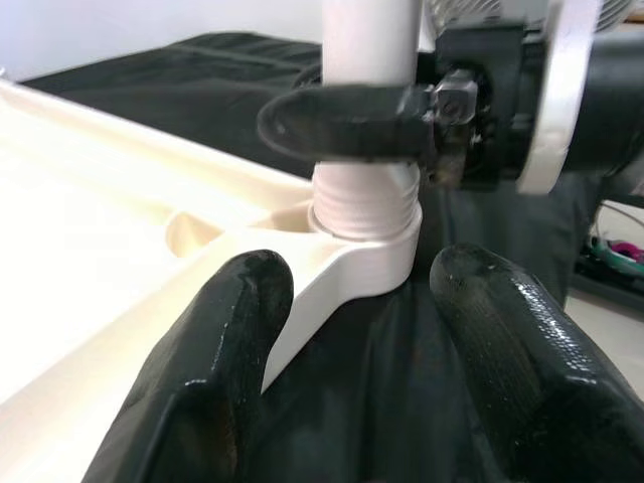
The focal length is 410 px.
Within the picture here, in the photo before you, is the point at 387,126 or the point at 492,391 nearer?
the point at 492,391

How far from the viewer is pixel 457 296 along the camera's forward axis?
0.08 metres

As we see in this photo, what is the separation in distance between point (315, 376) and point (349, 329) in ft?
0.10

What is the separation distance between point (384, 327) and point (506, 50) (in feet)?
0.46

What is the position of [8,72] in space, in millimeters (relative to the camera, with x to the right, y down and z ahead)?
(-366, -200, 468)

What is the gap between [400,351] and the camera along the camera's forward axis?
200mm

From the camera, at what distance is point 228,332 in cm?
6.4

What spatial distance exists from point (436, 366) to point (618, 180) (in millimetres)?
108

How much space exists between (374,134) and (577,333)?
0.282ft

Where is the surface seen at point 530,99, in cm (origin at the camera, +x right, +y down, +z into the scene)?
(6.2, -4.4, 12.0)

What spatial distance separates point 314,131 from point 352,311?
0.368 feet

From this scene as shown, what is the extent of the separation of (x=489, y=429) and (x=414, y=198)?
14.0 cm

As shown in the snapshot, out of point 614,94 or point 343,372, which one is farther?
point 343,372

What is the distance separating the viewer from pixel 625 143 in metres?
0.12

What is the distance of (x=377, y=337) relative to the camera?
0.21 meters

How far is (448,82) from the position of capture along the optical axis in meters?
0.12

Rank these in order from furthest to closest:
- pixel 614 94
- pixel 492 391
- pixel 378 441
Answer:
1. pixel 378 441
2. pixel 614 94
3. pixel 492 391

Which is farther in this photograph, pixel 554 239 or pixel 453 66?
pixel 554 239

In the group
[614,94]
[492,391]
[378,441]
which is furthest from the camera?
[378,441]

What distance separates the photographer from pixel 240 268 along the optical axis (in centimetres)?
8.4

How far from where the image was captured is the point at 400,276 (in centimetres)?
22.2

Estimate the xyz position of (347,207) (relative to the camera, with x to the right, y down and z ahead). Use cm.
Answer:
(1.2, -1.7, 19.4)

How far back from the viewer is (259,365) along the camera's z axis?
7.3cm
